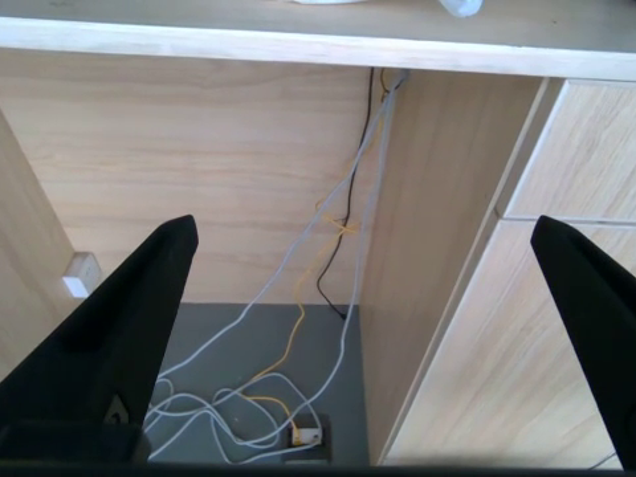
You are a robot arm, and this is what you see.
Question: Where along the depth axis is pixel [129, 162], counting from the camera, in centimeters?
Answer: 96.0cm

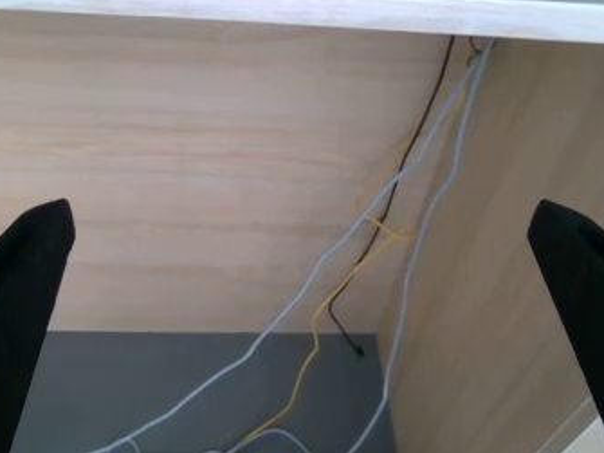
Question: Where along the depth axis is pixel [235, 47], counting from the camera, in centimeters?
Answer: 82.7cm

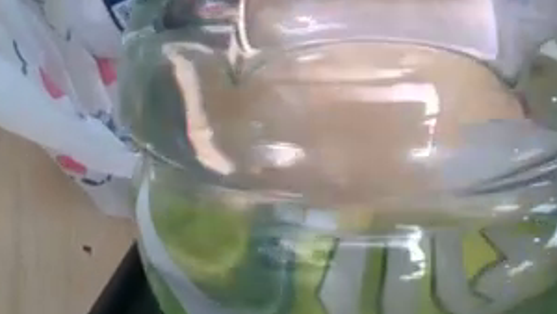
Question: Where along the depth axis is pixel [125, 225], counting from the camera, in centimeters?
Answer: 32.8cm

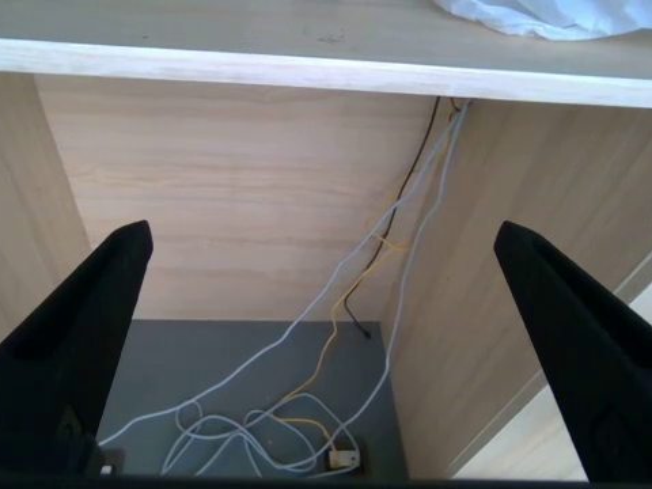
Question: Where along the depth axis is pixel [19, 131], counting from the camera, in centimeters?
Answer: 70.5cm

